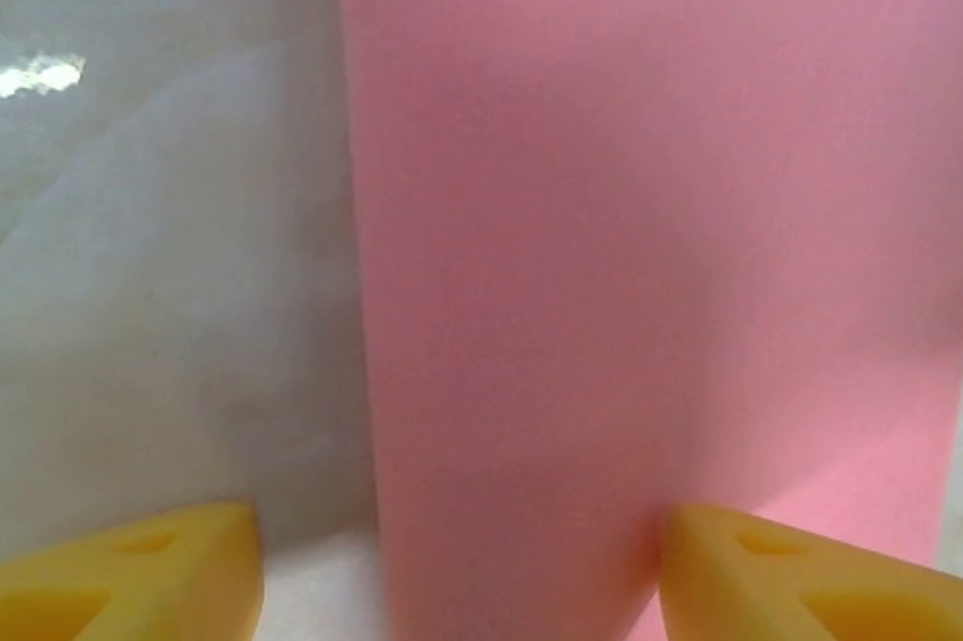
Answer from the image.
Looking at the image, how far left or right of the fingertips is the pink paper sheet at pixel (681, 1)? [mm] It's 23mm right.
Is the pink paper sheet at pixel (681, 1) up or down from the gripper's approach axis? Move the gripper up.
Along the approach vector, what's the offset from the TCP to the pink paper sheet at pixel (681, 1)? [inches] Still 0.7in.
